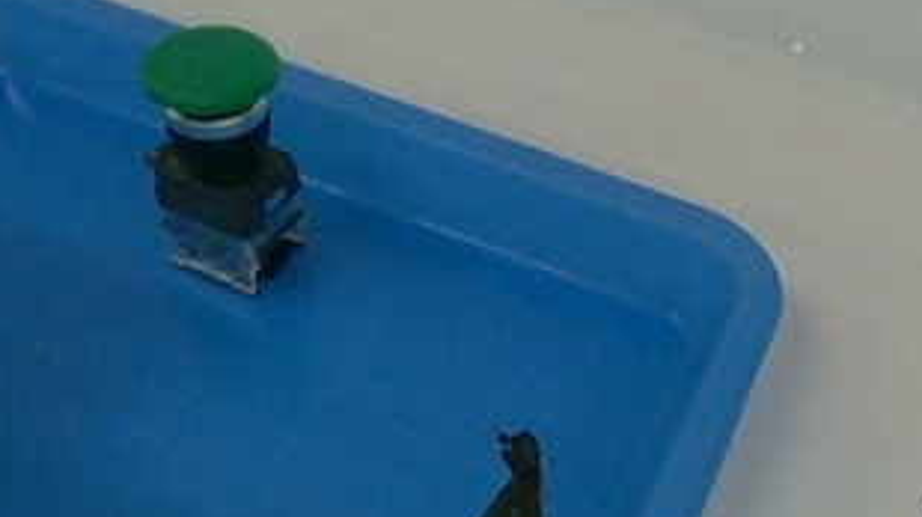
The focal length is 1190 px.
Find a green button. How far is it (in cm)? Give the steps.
Position in the image: (206, 72)
Endpoints: (141, 72), (278, 72)
Apparent size = 278 - 141 = 137 px
Actual size: about 3.6 cm
Depth = focal length * actual size / apparent size = 1190 * 3.6 / 137 = 31.3 cm
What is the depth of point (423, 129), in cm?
39.0
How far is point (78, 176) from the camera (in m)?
0.40
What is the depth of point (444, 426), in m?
0.34
